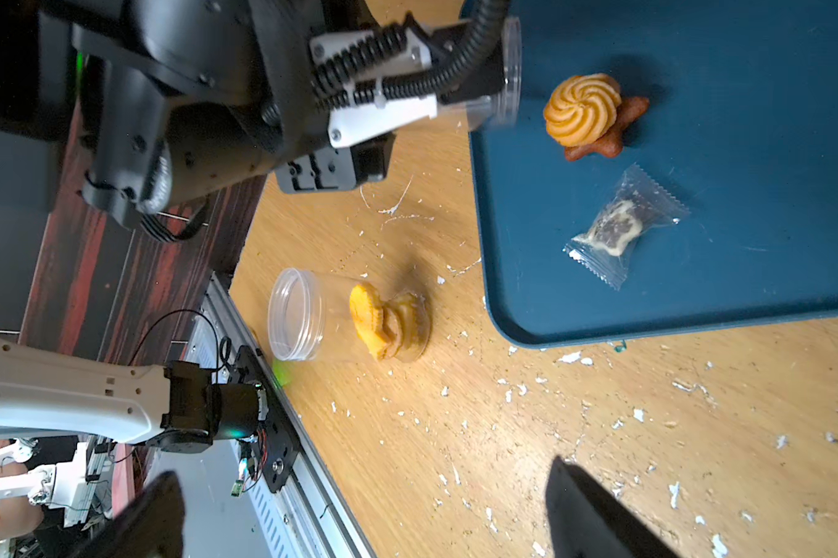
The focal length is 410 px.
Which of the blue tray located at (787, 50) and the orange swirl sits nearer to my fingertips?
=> orange swirl
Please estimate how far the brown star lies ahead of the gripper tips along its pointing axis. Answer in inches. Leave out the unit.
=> 7.6
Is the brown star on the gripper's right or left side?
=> right
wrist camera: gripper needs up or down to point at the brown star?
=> up
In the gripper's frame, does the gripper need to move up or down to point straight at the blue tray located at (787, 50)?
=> up
